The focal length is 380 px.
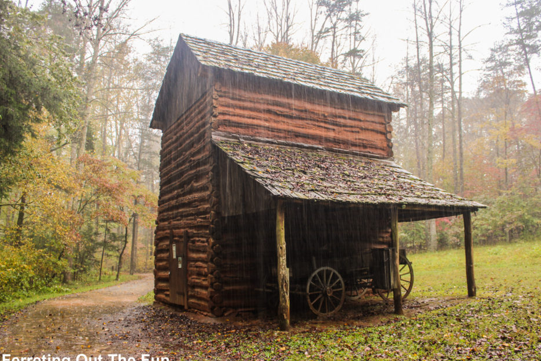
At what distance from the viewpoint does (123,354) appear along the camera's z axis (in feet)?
22.3

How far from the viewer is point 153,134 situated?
33.2 metres

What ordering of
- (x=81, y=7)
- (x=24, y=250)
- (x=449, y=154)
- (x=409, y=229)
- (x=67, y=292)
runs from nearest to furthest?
(x=81, y=7) → (x=24, y=250) → (x=67, y=292) → (x=409, y=229) → (x=449, y=154)

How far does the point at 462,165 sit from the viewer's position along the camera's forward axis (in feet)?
82.6

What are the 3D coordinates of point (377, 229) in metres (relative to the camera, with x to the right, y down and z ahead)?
(3.61, 1.64, 12.73)

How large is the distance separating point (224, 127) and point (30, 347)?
6606 mm

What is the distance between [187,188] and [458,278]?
1071 cm

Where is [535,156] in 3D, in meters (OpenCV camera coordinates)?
(16.24, -1.48, 23.02)

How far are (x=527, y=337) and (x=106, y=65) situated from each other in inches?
839

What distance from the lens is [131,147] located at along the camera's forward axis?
32.9 metres

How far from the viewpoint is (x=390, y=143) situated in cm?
1343

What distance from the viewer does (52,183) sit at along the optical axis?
1683cm

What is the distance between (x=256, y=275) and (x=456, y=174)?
69.8ft

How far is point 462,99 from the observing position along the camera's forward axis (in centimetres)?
3667

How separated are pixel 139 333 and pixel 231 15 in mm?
21994

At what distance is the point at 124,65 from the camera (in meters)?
25.9

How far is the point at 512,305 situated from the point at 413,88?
25697 mm

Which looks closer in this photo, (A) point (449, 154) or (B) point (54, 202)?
(B) point (54, 202)

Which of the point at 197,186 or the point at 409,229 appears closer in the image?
the point at 197,186

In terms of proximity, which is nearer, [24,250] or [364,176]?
[364,176]

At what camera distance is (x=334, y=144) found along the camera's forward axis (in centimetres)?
1225

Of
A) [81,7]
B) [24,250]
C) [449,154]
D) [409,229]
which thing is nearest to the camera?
[81,7]

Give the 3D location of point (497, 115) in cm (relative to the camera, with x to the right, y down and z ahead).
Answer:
(1508, -432, 2503)
